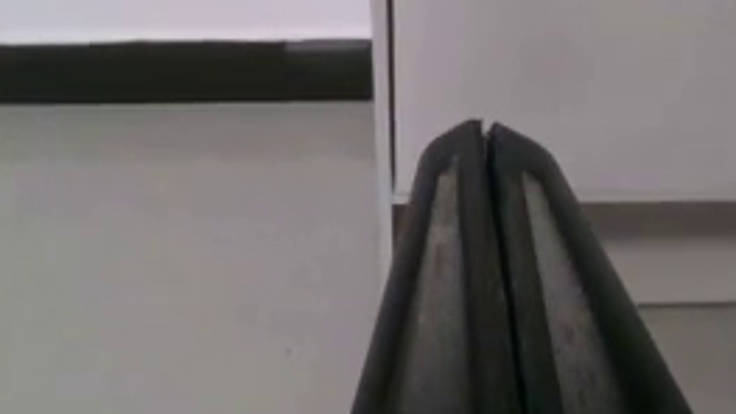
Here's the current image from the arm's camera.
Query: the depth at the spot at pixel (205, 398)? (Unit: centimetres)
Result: Its depth is about 63.0 cm.
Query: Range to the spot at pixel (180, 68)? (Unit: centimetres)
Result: Roughly 79.6 cm from the viewpoint.
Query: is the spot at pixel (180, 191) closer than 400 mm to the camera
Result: no
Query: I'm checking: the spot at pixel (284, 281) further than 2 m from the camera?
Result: no
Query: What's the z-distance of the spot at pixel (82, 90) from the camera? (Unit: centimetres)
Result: The spot at pixel (82, 90) sits about 81.0 cm away.
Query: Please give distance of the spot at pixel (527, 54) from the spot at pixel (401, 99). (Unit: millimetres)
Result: approx 76 mm
